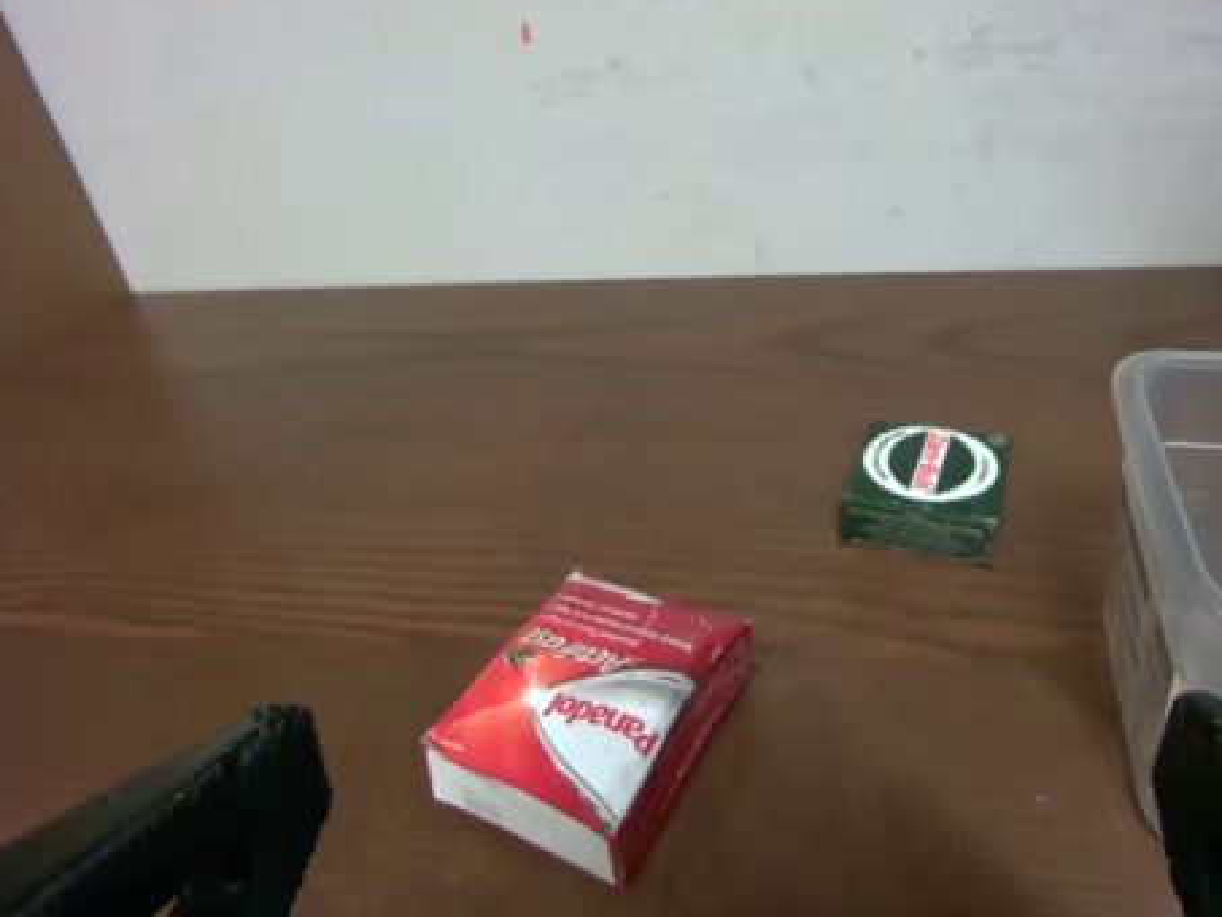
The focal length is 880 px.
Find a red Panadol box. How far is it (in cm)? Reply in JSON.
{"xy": [565, 743], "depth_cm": 25.2}
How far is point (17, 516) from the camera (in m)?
0.442
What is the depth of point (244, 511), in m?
0.430
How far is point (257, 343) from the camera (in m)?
0.595
